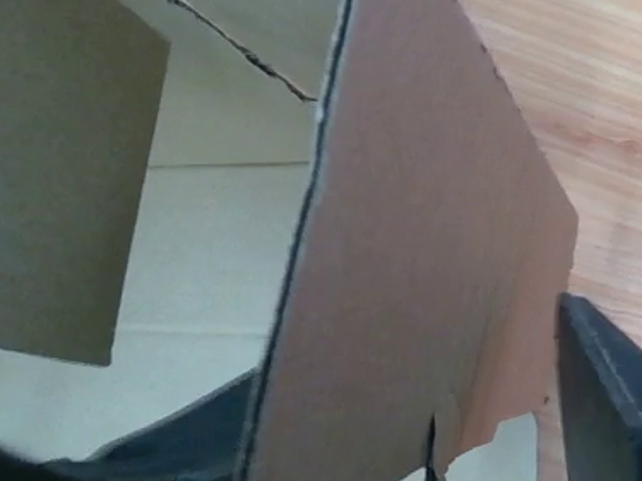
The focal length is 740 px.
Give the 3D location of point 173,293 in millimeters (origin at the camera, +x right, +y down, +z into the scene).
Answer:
(-56, 21, 310)

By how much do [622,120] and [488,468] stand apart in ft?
0.467

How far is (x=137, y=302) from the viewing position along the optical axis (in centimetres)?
31.4

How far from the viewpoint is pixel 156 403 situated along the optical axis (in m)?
0.310

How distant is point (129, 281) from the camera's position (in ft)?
1.032

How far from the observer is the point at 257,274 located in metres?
0.299

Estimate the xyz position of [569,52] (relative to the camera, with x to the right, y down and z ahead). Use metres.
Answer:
(0.095, -0.073, 0.270)

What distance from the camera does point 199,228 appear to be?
1.009ft

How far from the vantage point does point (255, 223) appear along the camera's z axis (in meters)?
0.300

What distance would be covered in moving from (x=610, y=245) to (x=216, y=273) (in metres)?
0.154

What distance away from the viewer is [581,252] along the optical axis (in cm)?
26.6

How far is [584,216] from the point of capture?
26.7 centimetres

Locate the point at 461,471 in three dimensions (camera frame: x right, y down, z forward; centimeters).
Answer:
(5.4, 8.8, 27.7)

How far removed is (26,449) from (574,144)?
0.250 meters

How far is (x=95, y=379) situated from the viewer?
1.042ft
